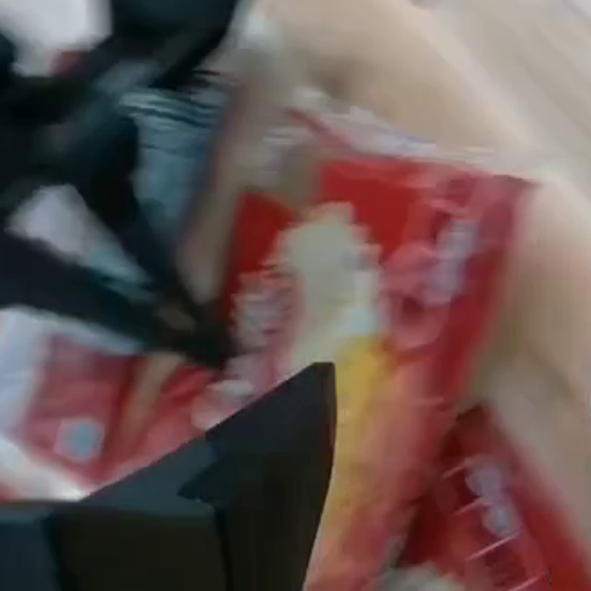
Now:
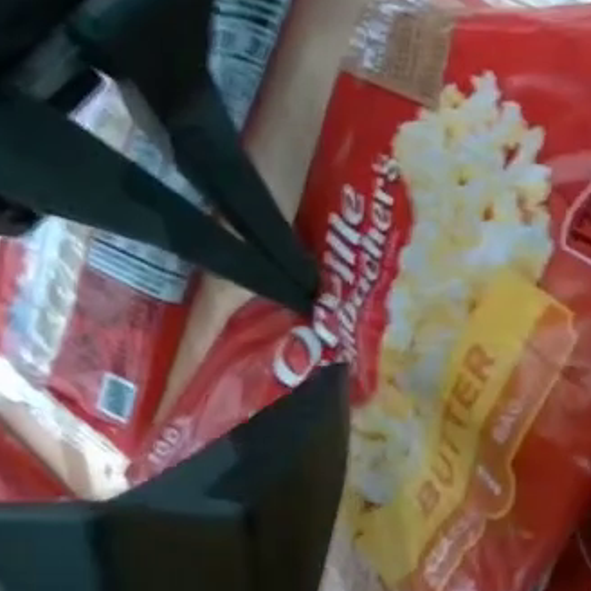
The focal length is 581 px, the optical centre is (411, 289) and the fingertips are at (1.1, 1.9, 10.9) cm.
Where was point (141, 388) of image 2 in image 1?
[100, 434]
